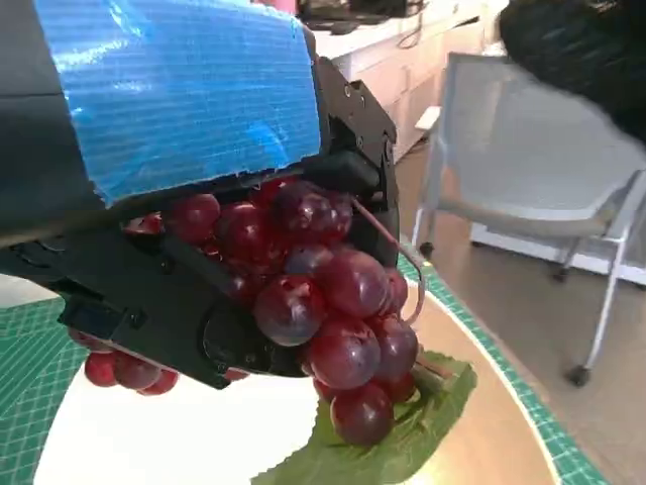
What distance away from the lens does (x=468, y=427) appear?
23.3 cm

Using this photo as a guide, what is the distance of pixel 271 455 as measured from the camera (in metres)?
0.236

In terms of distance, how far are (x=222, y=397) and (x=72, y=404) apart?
93mm

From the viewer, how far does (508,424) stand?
0.697 ft

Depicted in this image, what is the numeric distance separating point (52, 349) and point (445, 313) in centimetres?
30.9

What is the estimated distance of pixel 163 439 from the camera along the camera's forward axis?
0.243 metres

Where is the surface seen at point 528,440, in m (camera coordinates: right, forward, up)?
(0.105, 0.199, -0.099)

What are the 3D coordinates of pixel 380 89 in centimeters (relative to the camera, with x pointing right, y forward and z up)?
(22.8, 154.3, 60.8)

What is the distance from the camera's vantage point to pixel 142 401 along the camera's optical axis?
24.6cm

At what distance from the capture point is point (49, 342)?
1.065 feet

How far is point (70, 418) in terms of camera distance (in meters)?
0.199

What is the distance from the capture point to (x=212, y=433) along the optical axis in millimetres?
248

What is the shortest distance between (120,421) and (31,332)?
17.0cm

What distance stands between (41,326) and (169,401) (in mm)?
164

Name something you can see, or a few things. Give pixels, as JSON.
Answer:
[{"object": "grapes", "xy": [319, 303]}]
